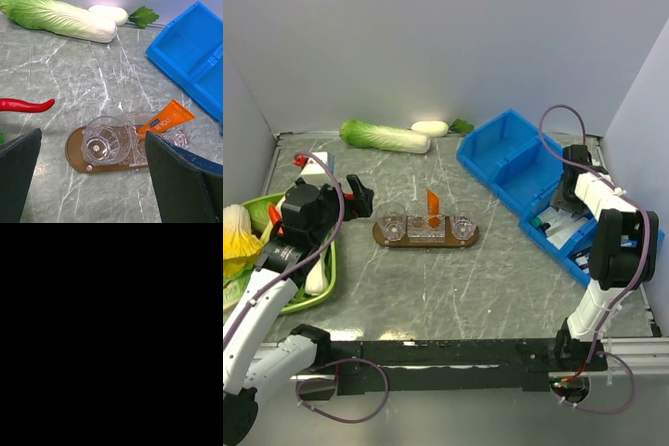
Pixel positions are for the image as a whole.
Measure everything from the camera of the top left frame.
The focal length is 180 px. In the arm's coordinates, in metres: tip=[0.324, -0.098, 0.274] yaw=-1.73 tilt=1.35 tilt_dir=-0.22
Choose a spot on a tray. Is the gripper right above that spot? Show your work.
Tray: at (78, 160)
Where the gripper would land: (63, 175)
Error right in the picture ≈ 0.024 m
Error up in the picture ≈ 0.027 m
Picture right, in the arm's axes = (cos(yaw), sin(yaw)) = (cos(-1.73), sin(-1.73)) = (-0.159, -0.987)
Picture up, in the arm's axes = (-sin(yaw), cos(yaw)) = (0.987, -0.159)
Move = error right · picture right + error up · picture up = 0.024 · (-0.159, -0.987) + 0.027 · (0.987, -0.159) = (0.023, -0.028) m
Goal = tip + move = (0.324, -0.098) + (0.023, -0.028) = (0.347, -0.126) m
Length of the move = √(0.023² + (-0.028)²) = 0.036 m
Lined up (within 0.02 m)? 0.036 ≥ 0.02, so no
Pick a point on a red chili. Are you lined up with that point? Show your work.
Red chili: at (3, 106)
Where the gripper would land: (63, 175)
Error right in the picture ≈ -0.113 m
Error up in the picture ≈ 0.083 m
Picture right, in the arm's axes = (cos(yaw), sin(yaw)) = (cos(-1.73), sin(-1.73)) = (-0.159, -0.987)
Picture up, in the arm's axes = (-sin(yaw), cos(yaw)) = (0.987, -0.159)
Move = error right · picture right + error up · picture up = -0.113 · (-0.159, -0.987) + 0.083 · (0.987, -0.159) = (0.100, 0.098) m
Goal = tip + move = (0.324, -0.098) + (0.100, 0.098) = (0.424, 0.000) m
Length of the move = √(0.100² + 0.098²) = 0.140 m
Lined up (within 0.02 m)? 0.140 ≥ 0.02, so no
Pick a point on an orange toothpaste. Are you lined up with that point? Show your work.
Orange toothpaste: at (166, 120)
Where the gripper would land: (63, 175)
Error right in the picture ≈ 0.162 m
Error up in the picture ≈ 0.085 m
Picture right, in the arm's axes = (cos(yaw), sin(yaw)) = (cos(-1.73), sin(-1.73)) = (-0.159, -0.987)
Picture up, in the arm's axes = (-sin(yaw), cos(yaw)) = (0.987, -0.159)
Move = error right · picture right + error up · picture up = 0.162 · (-0.159, -0.987) + 0.085 · (0.987, -0.159) = (0.058, -0.173) m
Goal = tip + move = (0.324, -0.098) + (0.058, -0.173) = (0.382, -0.271) m
Length of the move = √(0.058² + (-0.173)²) = 0.182 m
Lined up (within 0.02 m)? 0.182 ≥ 0.02, so no
